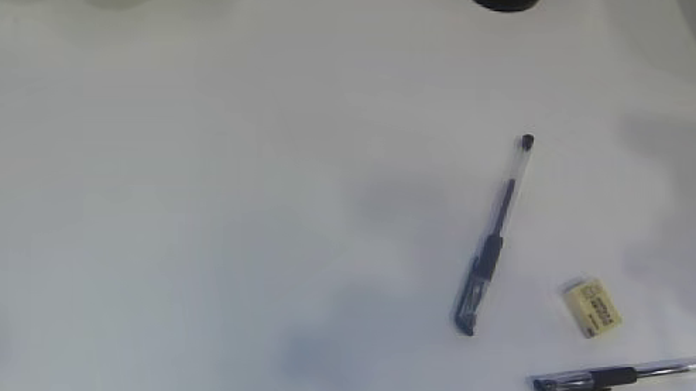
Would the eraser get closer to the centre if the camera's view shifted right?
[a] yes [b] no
a
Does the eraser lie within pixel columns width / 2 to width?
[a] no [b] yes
b
